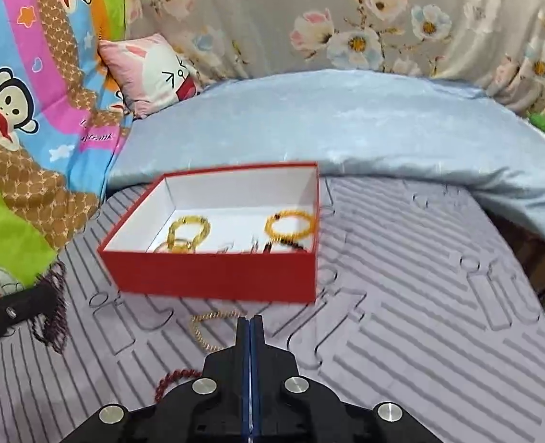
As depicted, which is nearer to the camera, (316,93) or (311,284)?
(311,284)

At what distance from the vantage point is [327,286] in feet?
0.960

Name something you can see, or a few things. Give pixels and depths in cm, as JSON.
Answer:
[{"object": "striped grey cover", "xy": [417, 315], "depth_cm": 24.7}, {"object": "red box", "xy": [215, 274], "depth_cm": 26.7}]

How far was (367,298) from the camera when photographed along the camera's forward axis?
27.3 cm

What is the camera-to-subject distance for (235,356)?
0.090 metres

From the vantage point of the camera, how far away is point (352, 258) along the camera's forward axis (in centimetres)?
32.0

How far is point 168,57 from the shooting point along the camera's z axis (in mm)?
985

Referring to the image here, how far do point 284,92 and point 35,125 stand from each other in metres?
0.758

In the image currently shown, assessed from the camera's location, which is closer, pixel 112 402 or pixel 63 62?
pixel 112 402

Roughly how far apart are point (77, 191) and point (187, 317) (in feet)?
1.406

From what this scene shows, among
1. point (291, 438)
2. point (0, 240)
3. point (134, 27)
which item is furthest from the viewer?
point (134, 27)

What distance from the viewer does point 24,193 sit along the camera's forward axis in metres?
0.406

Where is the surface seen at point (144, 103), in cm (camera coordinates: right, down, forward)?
(-43.5, -42.3, 91.7)

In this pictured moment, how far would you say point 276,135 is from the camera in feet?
1.910

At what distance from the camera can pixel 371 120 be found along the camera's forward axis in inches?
25.03

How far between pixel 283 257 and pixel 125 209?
1.197 ft

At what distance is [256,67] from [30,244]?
1.067 metres

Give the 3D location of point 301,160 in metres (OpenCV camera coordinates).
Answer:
(0.048, -0.101, 0.481)
